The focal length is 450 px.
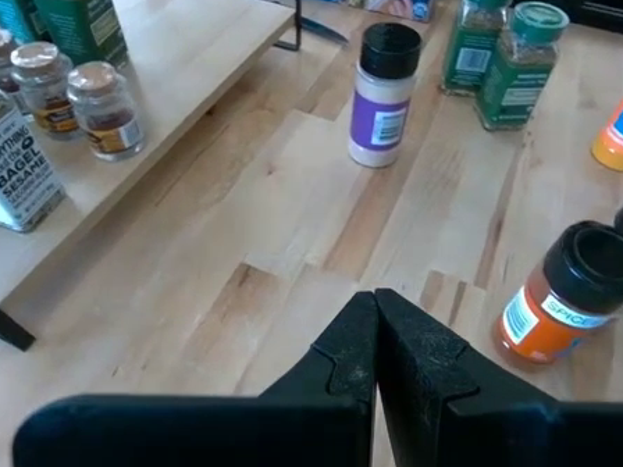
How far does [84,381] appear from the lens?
0.932ft

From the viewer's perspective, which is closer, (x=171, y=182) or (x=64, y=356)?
(x=64, y=356)

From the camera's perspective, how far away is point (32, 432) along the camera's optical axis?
0.117ft

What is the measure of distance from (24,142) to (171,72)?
172 mm

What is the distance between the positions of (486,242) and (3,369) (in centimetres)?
35.0

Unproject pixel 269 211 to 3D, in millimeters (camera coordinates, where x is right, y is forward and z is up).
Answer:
(-34, 370, 18)

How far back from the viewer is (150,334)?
304 millimetres

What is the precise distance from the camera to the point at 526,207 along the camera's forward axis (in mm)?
379

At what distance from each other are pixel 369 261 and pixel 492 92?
8.36 inches

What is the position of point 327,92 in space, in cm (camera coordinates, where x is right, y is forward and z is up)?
(1.7, 47.1, 14.8)

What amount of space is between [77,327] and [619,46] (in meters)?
0.670

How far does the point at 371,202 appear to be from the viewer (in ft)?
1.244

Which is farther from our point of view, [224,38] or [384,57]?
[224,38]

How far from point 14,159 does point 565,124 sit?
0.475 metres

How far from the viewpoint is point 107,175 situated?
0.328 metres

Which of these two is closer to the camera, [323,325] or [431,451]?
[431,451]

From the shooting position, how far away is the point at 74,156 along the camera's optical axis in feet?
1.109

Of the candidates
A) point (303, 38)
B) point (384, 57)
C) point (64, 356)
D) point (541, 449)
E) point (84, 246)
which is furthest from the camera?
point (303, 38)

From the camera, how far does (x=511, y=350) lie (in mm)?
287

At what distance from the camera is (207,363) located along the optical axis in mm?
293

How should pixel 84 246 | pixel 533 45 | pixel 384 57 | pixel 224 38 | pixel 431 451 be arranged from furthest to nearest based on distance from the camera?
pixel 224 38
pixel 533 45
pixel 84 246
pixel 384 57
pixel 431 451

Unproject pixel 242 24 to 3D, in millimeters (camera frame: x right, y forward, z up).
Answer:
(-70, 462, 214)

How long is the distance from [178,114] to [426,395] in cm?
35.3
